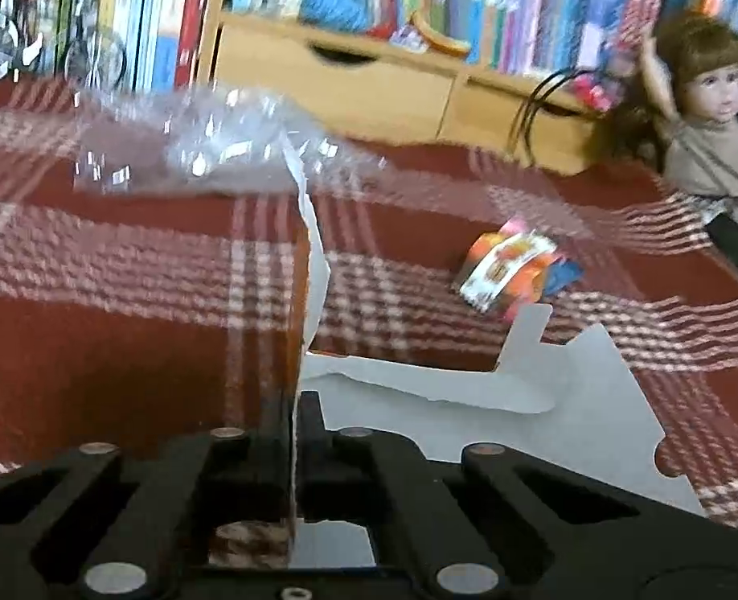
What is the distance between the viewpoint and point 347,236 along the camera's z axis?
35.6 cm

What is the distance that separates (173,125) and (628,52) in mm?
539

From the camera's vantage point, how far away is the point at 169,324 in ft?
0.80

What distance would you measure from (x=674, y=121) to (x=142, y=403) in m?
0.56

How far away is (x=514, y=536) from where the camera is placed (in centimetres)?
7.5

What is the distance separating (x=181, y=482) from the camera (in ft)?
0.26

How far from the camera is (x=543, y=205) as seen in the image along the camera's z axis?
0.50 m

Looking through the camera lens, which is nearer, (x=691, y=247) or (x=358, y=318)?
(x=358, y=318)

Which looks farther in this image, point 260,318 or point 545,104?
point 545,104

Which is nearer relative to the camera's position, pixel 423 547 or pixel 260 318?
pixel 423 547

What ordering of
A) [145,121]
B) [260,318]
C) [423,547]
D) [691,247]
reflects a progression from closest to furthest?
[423,547], [260,318], [145,121], [691,247]

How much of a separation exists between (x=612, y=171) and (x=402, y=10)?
0.902 feet

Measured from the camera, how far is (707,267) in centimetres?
46.1

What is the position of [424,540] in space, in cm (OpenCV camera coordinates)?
(0.7, 2.9, 6.7)

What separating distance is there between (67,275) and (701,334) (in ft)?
1.28

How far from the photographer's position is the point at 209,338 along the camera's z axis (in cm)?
24.6

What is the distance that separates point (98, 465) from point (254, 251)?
0.24 m

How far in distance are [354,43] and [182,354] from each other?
40.4 centimetres

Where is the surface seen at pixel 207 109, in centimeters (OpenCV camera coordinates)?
(-9.3, -11.1, 32.9)

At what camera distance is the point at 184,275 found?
0.28 m

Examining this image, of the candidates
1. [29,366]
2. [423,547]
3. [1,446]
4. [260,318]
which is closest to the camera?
[423,547]

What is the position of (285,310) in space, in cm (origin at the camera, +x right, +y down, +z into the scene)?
(-3.9, 0.5, 27.8)

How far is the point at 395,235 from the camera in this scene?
1.228 ft
